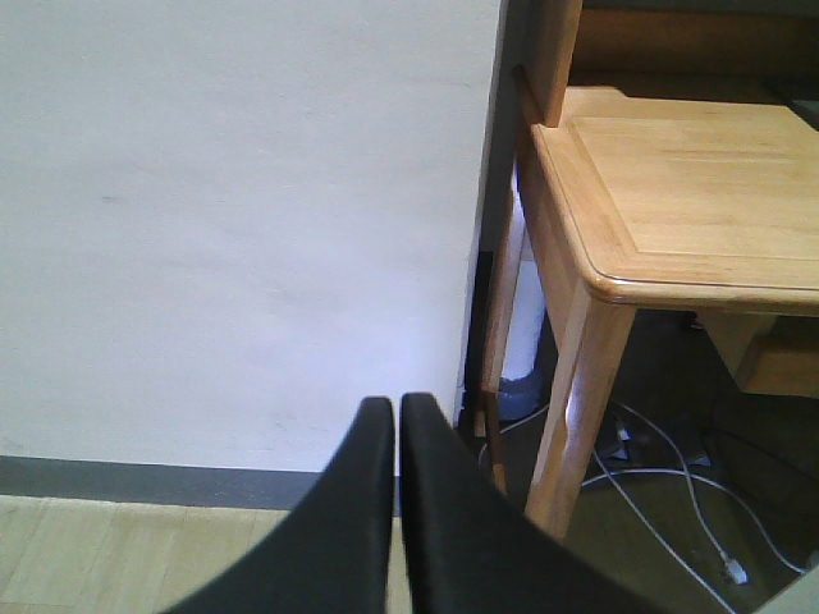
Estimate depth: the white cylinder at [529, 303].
Somewhere near 1181 mm.
